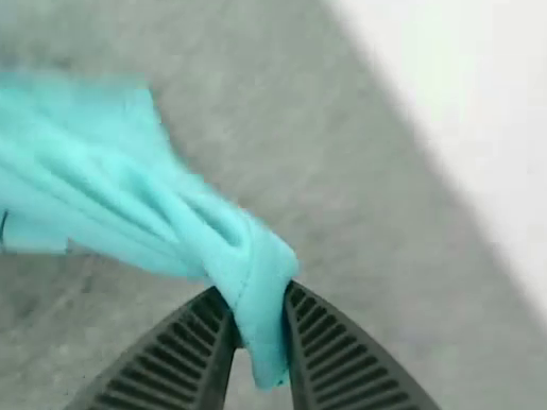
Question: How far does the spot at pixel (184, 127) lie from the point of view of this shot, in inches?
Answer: 13.0 inches.

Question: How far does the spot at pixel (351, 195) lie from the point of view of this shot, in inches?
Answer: 14.8 inches.

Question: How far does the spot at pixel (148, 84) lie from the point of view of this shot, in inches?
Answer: 12.8 inches.

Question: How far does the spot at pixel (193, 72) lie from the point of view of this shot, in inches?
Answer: 13.3 inches.

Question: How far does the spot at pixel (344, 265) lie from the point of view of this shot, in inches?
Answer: 14.5 inches.

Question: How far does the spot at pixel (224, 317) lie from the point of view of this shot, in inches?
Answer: 4.5 inches.

